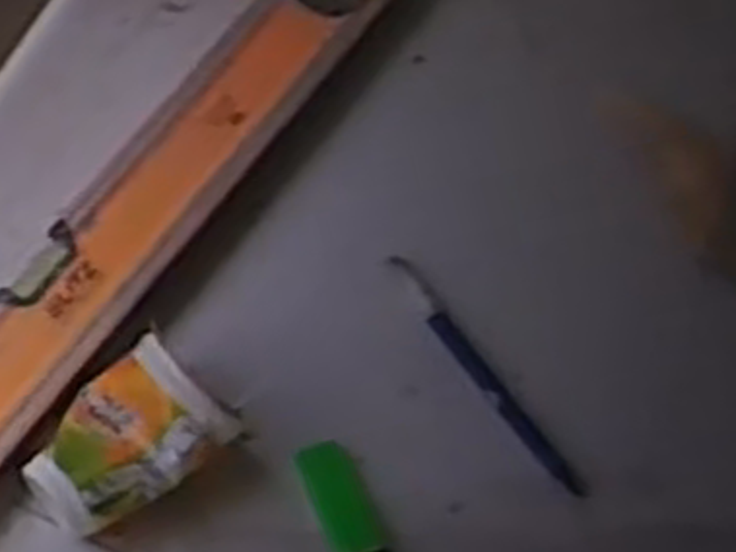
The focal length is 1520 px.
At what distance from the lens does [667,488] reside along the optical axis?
0.748m

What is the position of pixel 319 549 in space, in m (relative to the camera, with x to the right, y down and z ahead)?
(-0.023, 0.127, 0.710)

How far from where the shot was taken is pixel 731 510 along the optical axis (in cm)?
74.3

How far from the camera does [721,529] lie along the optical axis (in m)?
0.739

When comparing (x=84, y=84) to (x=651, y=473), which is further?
(x=84, y=84)

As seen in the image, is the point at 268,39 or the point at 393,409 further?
the point at 268,39

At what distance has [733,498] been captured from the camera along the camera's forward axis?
0.745m

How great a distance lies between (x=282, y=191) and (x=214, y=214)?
0.121ft

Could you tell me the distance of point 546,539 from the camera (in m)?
0.735

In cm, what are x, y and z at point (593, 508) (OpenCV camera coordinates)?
(10.6, 11.1, 75.1)

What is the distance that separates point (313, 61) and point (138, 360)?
209 millimetres

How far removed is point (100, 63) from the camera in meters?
0.848

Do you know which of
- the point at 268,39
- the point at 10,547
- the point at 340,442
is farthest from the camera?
the point at 268,39

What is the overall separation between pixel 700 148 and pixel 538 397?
6.63 inches

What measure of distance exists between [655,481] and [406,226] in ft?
0.569

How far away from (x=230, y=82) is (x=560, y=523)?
0.282m

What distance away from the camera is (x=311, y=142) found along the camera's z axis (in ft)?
2.649

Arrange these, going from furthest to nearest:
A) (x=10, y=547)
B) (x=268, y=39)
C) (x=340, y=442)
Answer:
(x=268, y=39) → (x=340, y=442) → (x=10, y=547)

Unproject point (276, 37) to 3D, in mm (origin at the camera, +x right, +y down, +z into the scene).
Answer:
(-49, -128, 826)

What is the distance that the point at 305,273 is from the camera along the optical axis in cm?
77.7

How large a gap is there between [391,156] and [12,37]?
8.82 inches

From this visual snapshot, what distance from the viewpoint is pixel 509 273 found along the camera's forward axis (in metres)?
0.783
